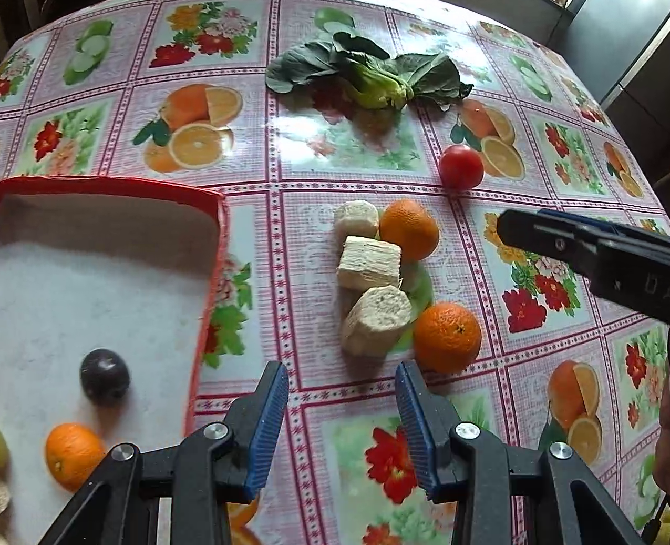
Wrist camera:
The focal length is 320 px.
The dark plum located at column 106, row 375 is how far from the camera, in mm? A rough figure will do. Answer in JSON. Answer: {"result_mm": 113}
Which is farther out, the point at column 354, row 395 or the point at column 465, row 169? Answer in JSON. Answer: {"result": "point at column 465, row 169"}
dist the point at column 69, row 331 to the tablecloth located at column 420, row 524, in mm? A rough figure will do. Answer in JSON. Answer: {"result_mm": 217}
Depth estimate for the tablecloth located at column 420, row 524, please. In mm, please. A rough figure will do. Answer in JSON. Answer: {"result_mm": 128}
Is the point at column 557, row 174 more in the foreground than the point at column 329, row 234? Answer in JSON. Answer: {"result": false}
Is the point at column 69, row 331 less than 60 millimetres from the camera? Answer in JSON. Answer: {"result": false}
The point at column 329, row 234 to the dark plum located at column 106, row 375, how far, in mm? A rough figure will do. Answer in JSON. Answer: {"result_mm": 140}
